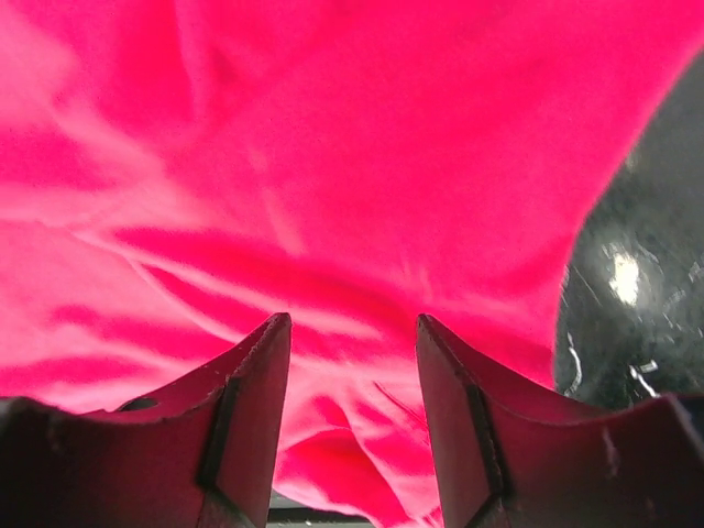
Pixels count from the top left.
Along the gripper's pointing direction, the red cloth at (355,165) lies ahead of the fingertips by 36mm.
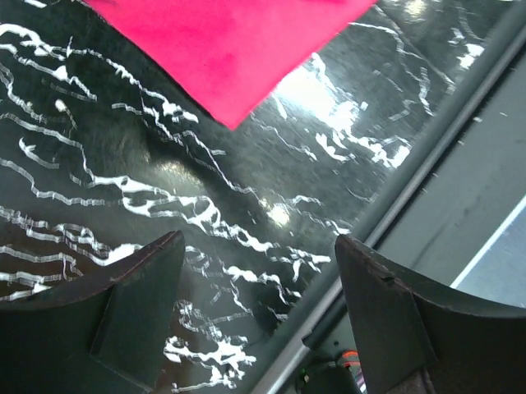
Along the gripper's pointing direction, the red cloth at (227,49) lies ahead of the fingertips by 123mm.
